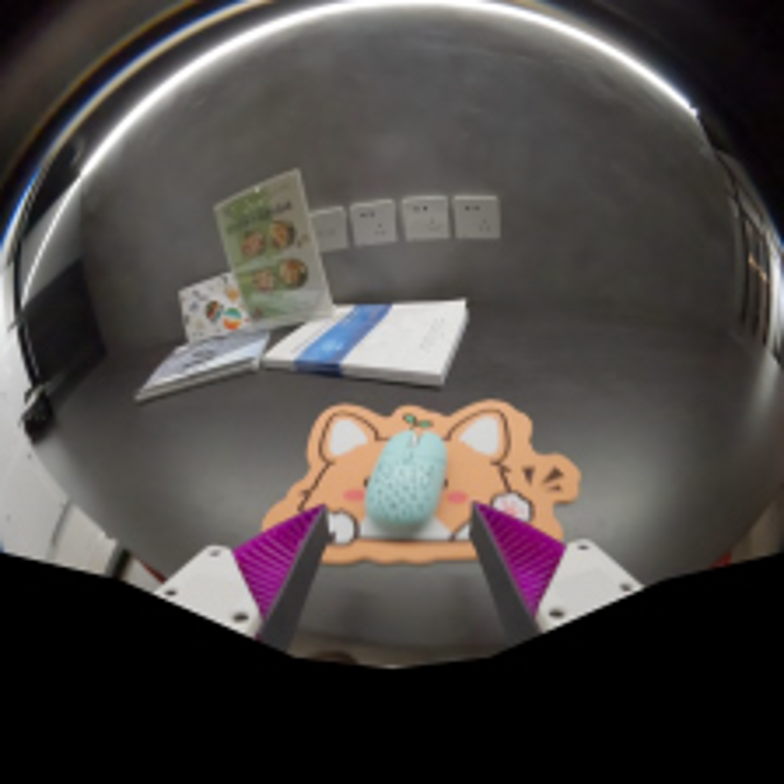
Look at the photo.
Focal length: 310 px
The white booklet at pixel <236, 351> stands 0.02 m high.
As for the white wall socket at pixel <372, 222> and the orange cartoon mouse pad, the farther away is the white wall socket.
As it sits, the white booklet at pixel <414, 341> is 0.03 m tall.
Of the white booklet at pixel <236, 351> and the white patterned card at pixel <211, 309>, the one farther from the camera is the white patterned card.
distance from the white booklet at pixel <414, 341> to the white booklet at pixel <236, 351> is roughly 0.36 m
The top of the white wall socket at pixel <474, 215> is 0.23 m above the work surface.
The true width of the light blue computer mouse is 0.06 m.
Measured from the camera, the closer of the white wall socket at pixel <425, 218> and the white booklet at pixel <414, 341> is the white booklet.
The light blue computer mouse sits 0.23 m from the camera.
